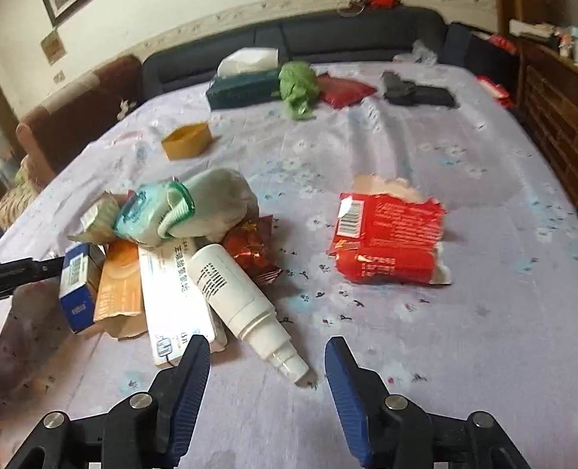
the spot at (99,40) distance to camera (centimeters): 165.6
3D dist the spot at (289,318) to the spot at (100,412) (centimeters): 15.6
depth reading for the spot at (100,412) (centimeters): 15.9
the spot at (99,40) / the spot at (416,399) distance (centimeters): 267.8
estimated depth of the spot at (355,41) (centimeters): 123.7
